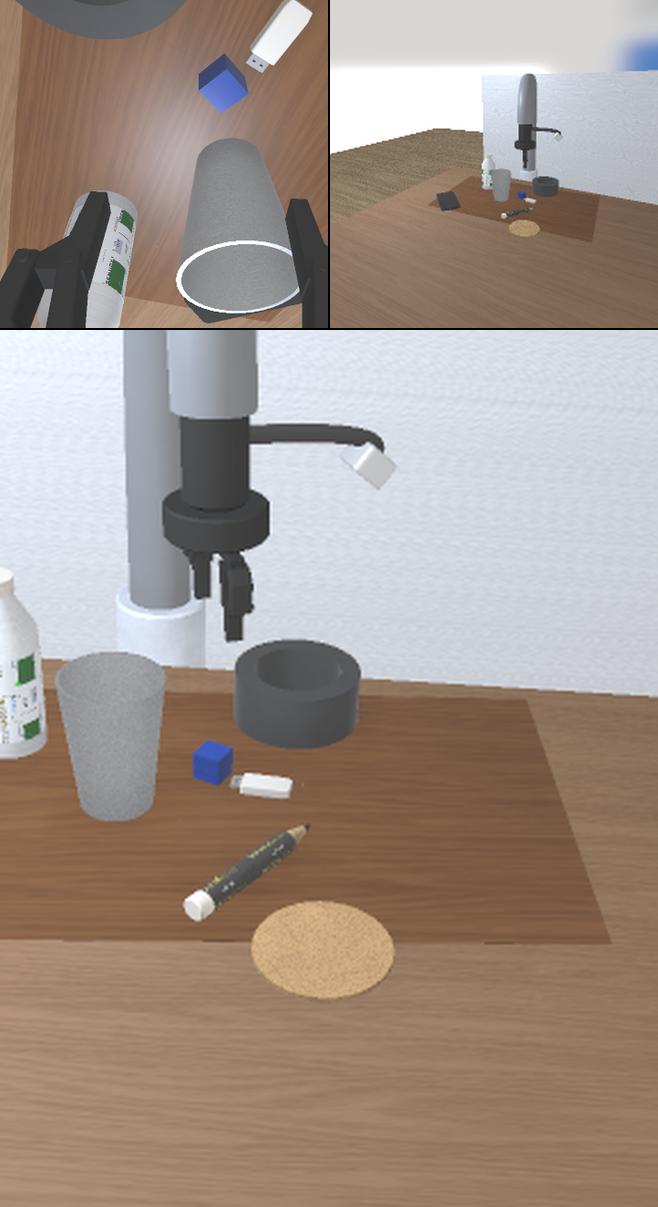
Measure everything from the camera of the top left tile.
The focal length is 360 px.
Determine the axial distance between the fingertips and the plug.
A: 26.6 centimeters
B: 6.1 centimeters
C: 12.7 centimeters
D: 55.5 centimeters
C
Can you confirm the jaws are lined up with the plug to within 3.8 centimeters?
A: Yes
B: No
B
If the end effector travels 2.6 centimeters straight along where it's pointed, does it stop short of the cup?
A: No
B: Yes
B
